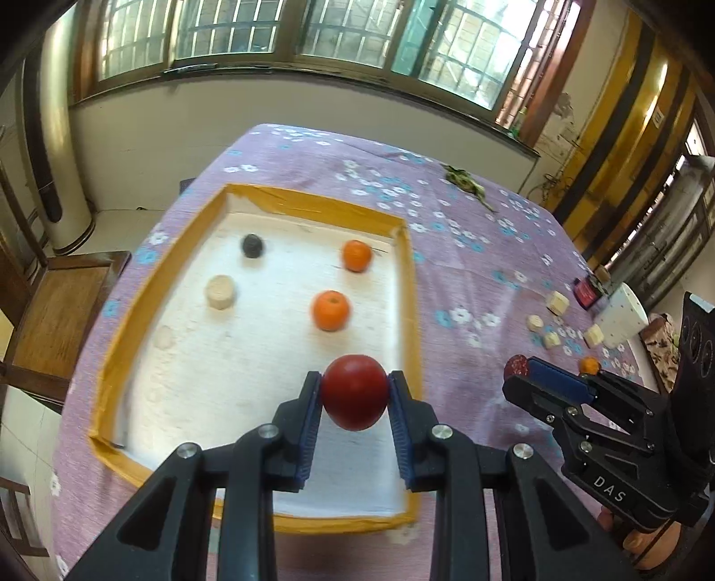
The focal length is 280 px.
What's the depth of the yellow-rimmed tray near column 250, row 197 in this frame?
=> approximately 30.4 centimetres
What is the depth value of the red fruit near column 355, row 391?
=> approximately 10.5 centimetres
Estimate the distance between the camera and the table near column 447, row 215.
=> approximately 44.5 centimetres
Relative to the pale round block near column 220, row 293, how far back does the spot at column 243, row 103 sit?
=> approximately 69.9 centimetres
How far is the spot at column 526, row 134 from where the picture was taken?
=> approximately 100.3 centimetres
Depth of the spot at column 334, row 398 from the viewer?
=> approximately 10.7 centimetres
